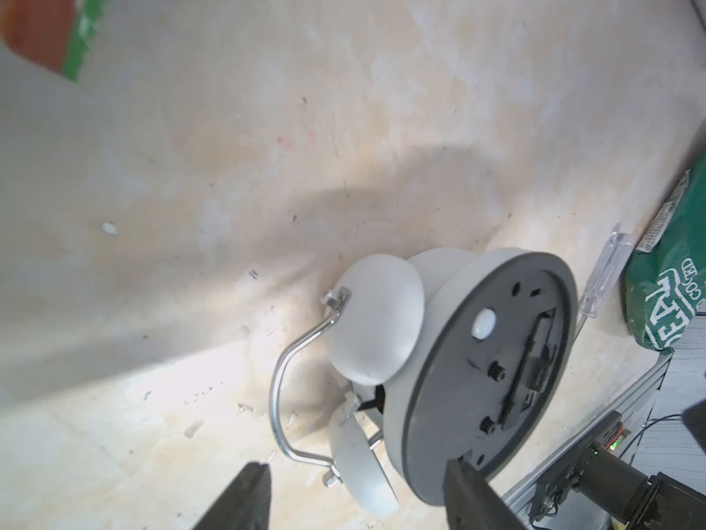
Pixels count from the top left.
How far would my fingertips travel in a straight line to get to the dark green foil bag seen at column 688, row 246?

The gap between the jaw tips and the dark green foil bag seen at column 688, row 246 is about 0.392 metres.

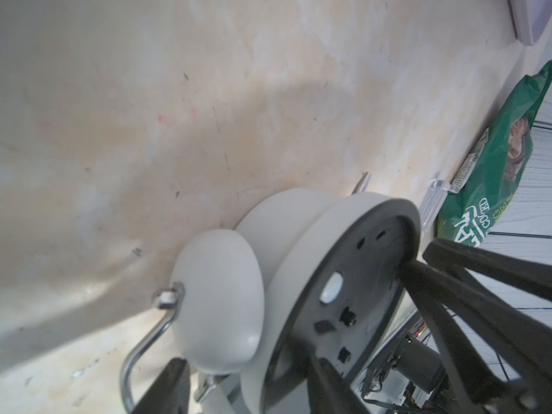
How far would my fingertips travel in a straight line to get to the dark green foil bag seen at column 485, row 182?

The gap between the jaw tips and the dark green foil bag seen at column 485, row 182 is about 0.380 metres.

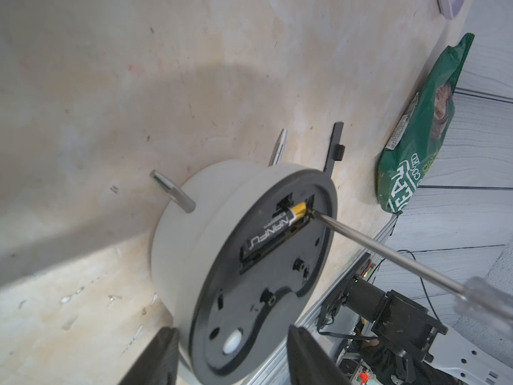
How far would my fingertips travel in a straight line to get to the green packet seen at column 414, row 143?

The gap between the jaw tips and the green packet seen at column 414, row 143 is about 0.387 metres.

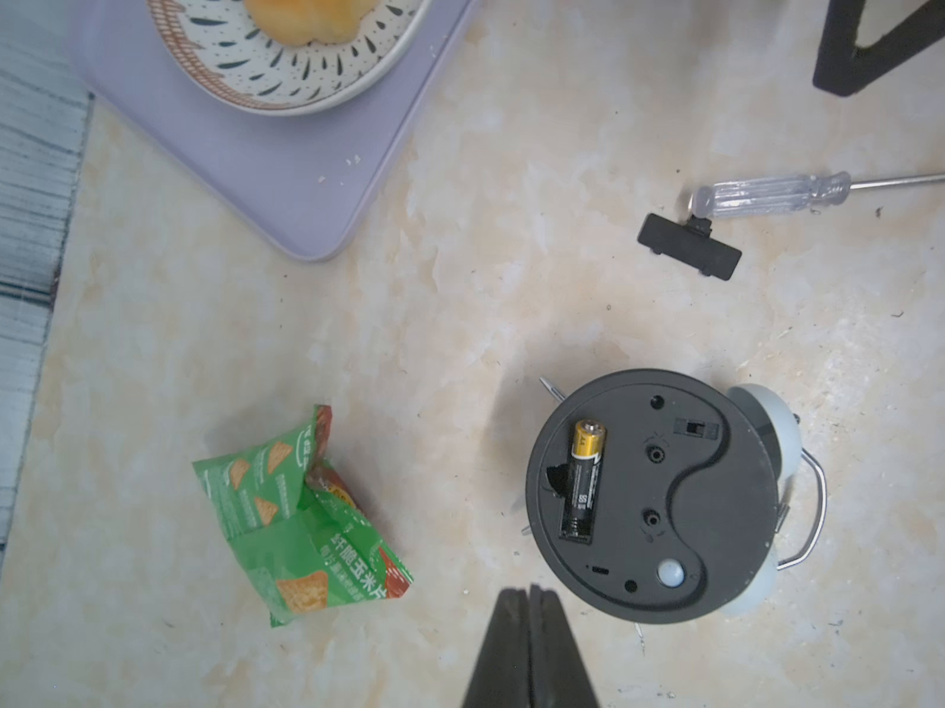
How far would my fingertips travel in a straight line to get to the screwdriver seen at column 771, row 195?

The gap between the jaw tips and the screwdriver seen at column 771, row 195 is about 0.224 metres.

